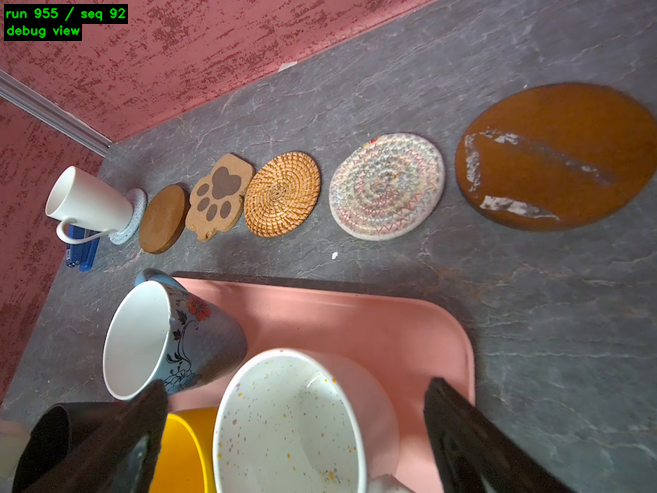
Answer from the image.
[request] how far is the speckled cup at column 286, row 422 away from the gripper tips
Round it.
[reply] 14 cm
